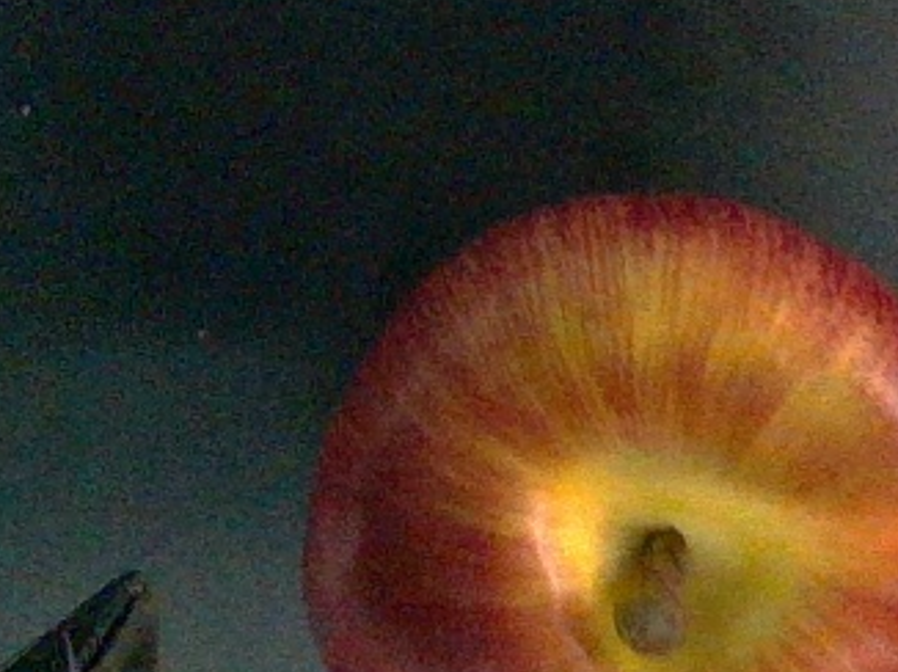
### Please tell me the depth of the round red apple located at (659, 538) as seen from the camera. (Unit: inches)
4.0 inches.

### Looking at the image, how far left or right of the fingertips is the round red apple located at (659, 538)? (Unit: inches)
Right: 0.2 inches.

